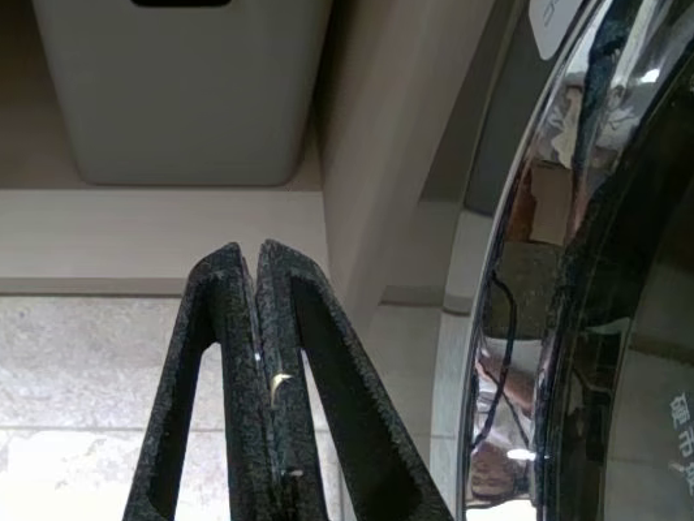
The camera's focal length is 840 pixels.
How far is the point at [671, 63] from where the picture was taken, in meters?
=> 0.276 m
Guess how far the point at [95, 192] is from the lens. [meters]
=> 0.863 m
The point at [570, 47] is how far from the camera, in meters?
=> 0.302 m
